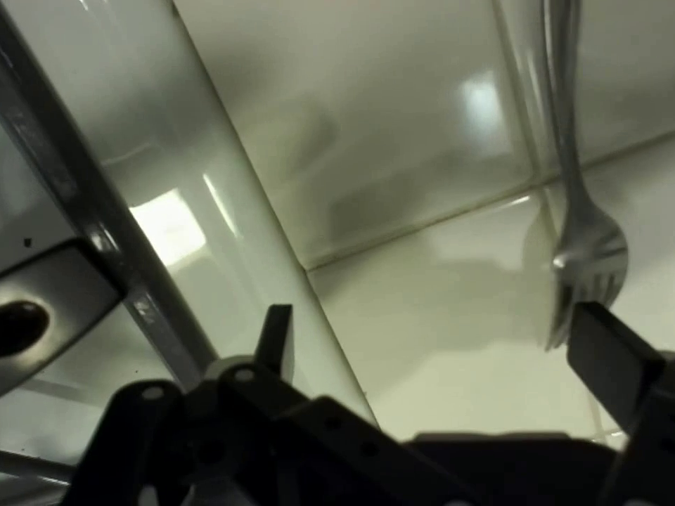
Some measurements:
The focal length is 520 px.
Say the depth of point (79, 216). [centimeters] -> 16.4 centimeters or so.
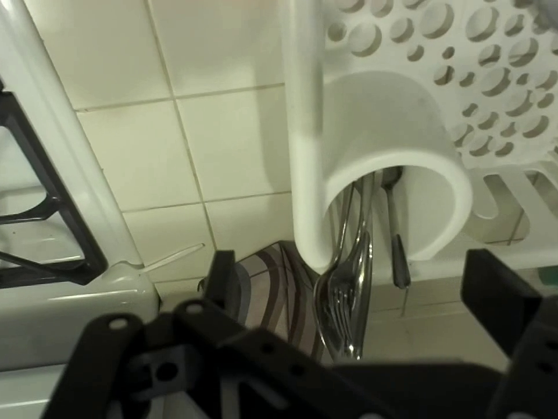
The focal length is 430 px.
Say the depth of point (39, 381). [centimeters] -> 41.7 centimeters or so.
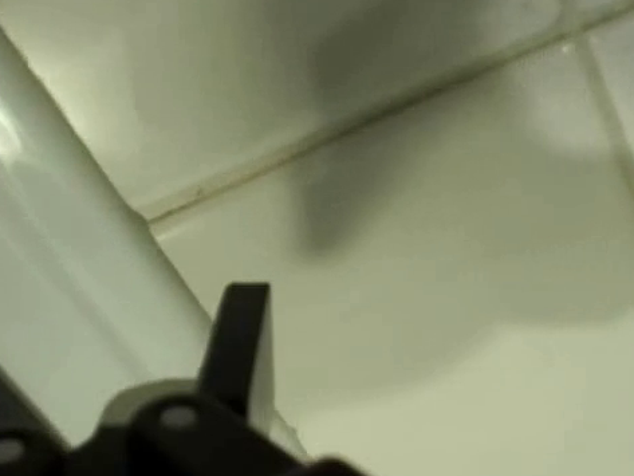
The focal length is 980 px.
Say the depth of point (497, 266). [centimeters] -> 18.0 centimeters or so.
